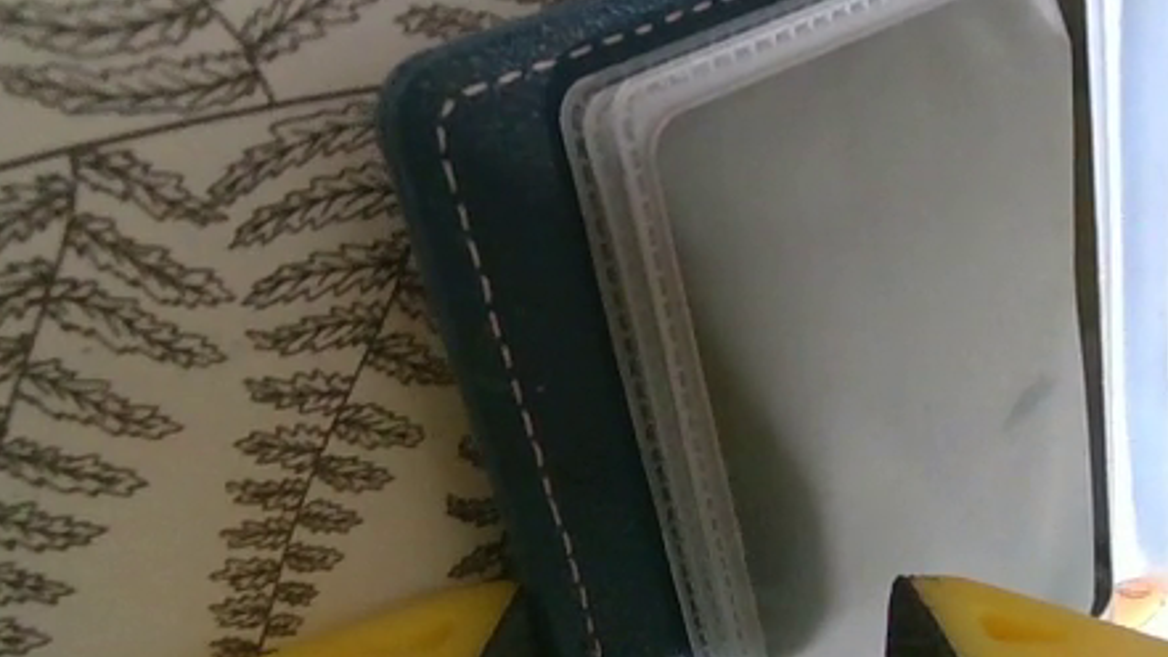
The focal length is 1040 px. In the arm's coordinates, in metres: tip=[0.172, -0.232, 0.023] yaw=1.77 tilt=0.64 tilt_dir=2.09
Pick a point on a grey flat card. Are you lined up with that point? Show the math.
Grey flat card: at (877, 486)
Going straight down, the gripper lands at: (716, 620)
Offset right in the picture ≈ 0.020 m
Offset up in the picture ≈ 0.006 m
Picture right, in the arm's axes = (cos(yaw), sin(yaw)) = (cos(1.77), sin(1.77)) = (-0.198, 0.980)
Picture up, in the arm's axes = (-sin(yaw), cos(yaw)) = (-0.980, -0.198)
Move = offset right × picture right + offset up × picture up = 0.020 × (-0.198, 0.980) + 0.006 × (-0.980, -0.198) = (-0.010, 0.018) m
Target = tip + move = (0.172, -0.232) + (-0.010, 0.018) = (0.162, -0.214) m
Distance to move = √((-0.010)² + 0.018²) = 0.021 m
Lined up (within 0.02 m)? 0.021 ≥ 0.02, so no
